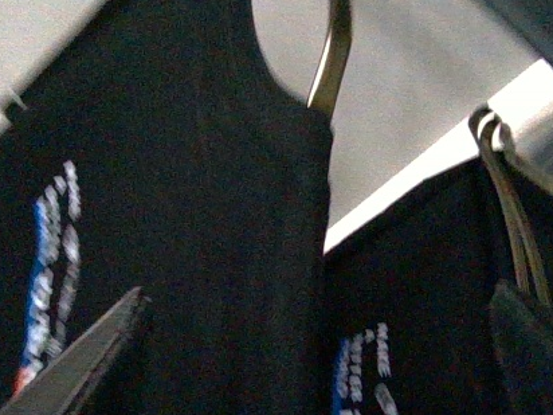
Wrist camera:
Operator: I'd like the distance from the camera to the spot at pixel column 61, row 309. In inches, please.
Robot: roughly 12.6 inches
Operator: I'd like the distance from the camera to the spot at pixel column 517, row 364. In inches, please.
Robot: roughly 3.7 inches
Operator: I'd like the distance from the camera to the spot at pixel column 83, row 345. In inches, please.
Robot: roughly 3.2 inches
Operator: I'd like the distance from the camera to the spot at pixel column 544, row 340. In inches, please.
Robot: roughly 3.4 inches
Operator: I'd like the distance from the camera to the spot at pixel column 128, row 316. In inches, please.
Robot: roughly 3.6 inches
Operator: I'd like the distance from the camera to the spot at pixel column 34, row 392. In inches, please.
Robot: roughly 2.8 inches
